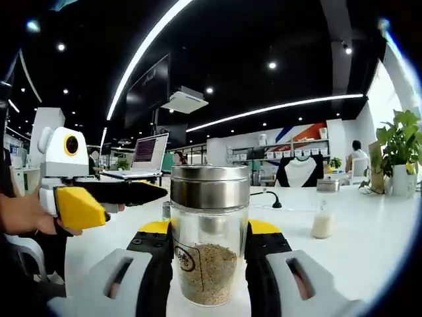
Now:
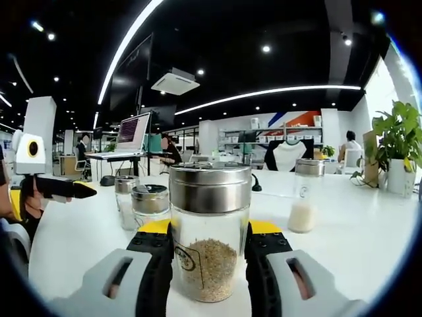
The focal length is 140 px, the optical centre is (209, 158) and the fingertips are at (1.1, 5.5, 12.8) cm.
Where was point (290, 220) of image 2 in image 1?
[313, 228]
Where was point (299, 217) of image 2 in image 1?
[320, 225]
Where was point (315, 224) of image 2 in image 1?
[333, 230]
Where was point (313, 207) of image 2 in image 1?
[331, 216]
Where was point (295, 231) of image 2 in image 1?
[317, 237]
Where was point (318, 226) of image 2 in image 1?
[334, 233]
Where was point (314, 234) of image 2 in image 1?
[330, 240]
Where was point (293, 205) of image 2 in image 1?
[315, 217]
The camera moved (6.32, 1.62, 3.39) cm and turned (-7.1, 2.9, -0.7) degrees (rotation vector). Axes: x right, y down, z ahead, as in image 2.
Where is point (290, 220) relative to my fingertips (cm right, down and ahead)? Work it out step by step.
Match in image 1: (313, 228)
Lens distortion: too large to triangulate
Estimated depth ≈ 19.2 cm
Right of the camera ≈ 13.8 cm
Down from the camera ≈ 10.6 cm
Offset = (right, down, depth) - fingertips = (13.8, 10.6, 19.2) - (1.1, 5.5, 12.8) = (12.7, 5.1, 6.4) cm
Between the fingers? no
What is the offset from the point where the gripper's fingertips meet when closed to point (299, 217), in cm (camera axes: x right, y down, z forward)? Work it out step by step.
Match in image 1: (320, 225)
Lens distortion: too large to triangulate
Estimated depth ≈ 17.6 cm
Right of the camera ≈ 14.4 cm
Down from the camera ≈ 9.5 cm
Offset = (right, down, depth) - fingertips = (14.4, 9.5, 17.6) - (1.1, 5.5, 12.8) = (13.3, 4.0, 4.8) cm
Between the fingers? no
